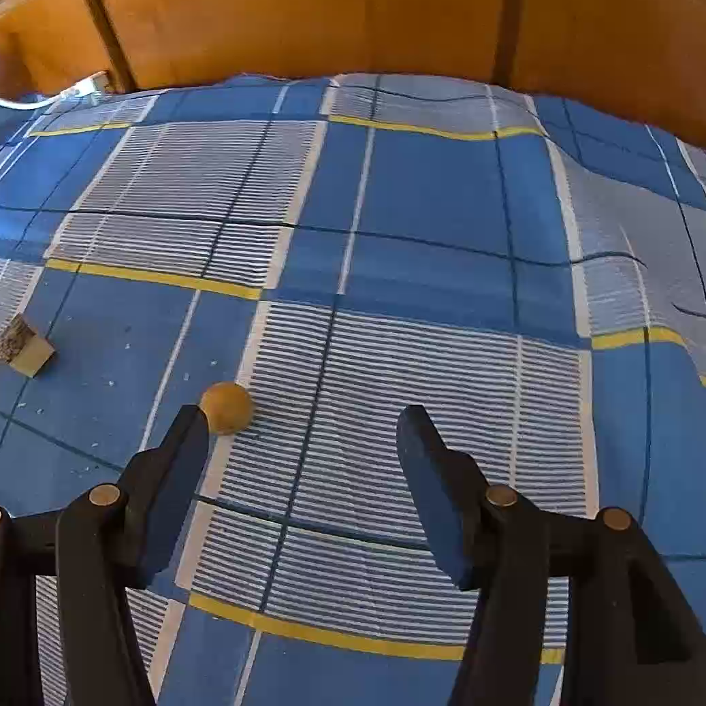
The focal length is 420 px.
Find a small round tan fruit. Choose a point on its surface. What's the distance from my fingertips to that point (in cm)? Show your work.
Where the fingertips would meet: pixel (305, 416), depth ≈ 12.9 cm
Small round tan fruit: pixel (229, 404), depth ≈ 17.3 cm
Ahead = object depth − fingertip depth = 17.3 − 12.9 = 4.4 cm
Right of the fingertips ≈ -3.2 cm
Down from the fingertips ≈ 0.8 cm
Straight-line distance = √(ahead² + right² + down²) = √(4.4² + (-3.2)² + 0.8²) = 5.5 cm
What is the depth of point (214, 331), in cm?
21.2
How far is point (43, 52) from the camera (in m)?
0.352
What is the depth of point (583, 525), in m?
0.063
